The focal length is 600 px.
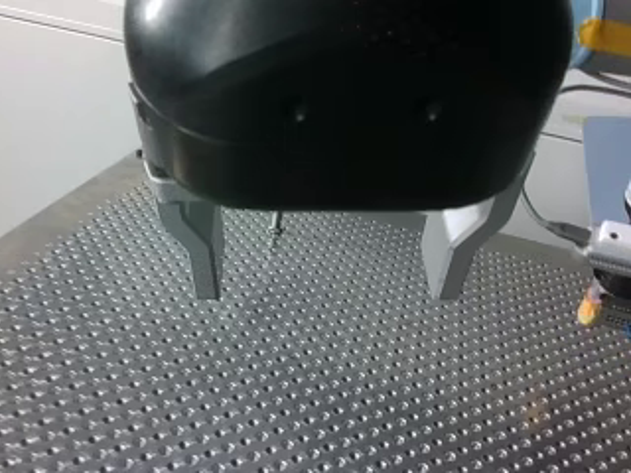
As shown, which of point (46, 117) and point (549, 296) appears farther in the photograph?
point (46, 117)

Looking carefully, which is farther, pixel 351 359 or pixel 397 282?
pixel 397 282

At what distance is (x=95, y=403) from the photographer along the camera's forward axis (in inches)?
17.44

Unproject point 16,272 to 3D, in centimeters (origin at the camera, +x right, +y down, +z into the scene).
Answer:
(-28.8, 3.5, 56.5)

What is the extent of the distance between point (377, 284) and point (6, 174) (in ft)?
4.179

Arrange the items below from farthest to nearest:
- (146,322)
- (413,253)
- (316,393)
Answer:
(413,253) → (146,322) → (316,393)

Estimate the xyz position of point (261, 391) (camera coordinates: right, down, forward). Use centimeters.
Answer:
(-4.4, 12.7, 48.6)

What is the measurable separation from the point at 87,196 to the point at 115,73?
71.3 cm

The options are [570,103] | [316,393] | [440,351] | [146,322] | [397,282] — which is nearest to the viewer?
[316,393]

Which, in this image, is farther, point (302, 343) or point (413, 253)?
point (413, 253)

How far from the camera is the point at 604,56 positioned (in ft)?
1.355

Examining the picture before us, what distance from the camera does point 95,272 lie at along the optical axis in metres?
0.588

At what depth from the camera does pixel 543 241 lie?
1.298m

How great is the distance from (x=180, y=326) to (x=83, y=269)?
0.424ft

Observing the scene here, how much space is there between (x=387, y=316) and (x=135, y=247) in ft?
0.919

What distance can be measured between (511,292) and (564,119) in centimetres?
67.9

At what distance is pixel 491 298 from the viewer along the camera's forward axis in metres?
0.685

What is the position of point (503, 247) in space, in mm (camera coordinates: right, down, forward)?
(247, 15, 806)

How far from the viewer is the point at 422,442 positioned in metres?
0.472

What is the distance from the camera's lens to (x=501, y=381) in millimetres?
557

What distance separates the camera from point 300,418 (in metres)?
0.468

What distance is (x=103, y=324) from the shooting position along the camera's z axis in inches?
20.65

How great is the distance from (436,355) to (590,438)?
0.465ft
